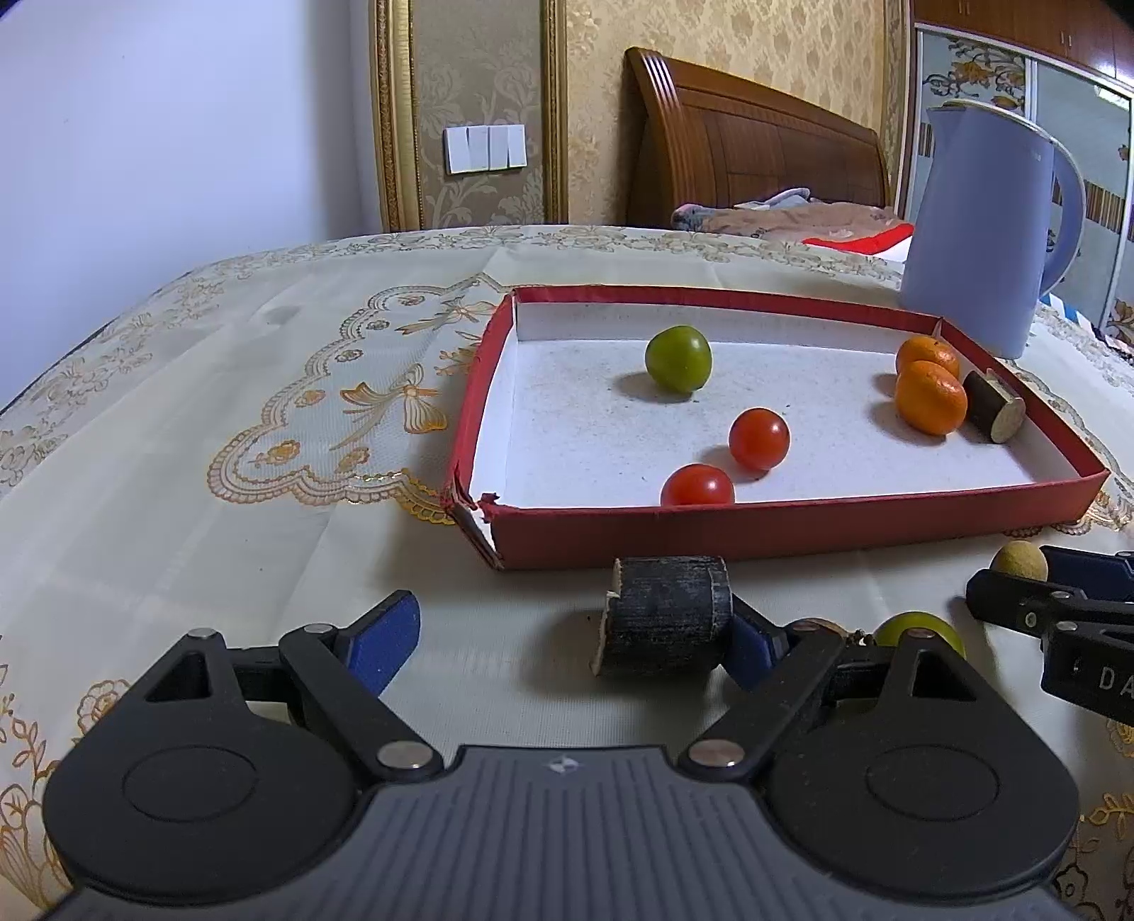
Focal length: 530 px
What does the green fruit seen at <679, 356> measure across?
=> 3.3 centimetres.
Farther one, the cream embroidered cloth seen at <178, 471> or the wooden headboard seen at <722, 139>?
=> The wooden headboard.
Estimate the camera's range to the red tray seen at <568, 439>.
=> 23.6 centimetres.
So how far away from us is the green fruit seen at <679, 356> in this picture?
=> 25.3 centimetres.
